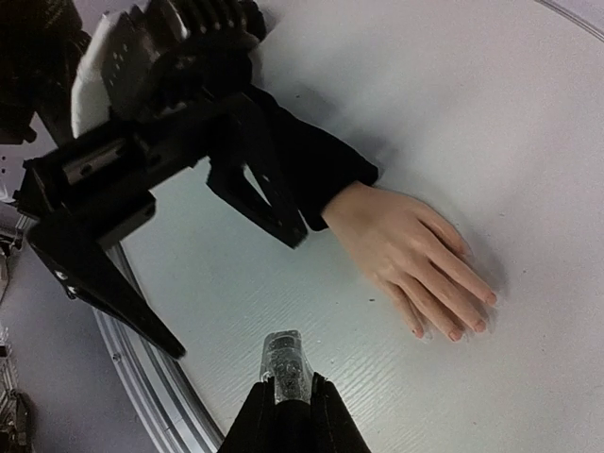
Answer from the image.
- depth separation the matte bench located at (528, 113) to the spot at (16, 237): 30 cm.
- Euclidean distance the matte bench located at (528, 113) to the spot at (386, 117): 17 cm.
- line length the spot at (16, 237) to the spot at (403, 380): 83 cm.
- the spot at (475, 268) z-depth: 27 cm.
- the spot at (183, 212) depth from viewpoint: 41 cm.
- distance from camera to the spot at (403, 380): 26 cm.
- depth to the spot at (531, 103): 28 cm.
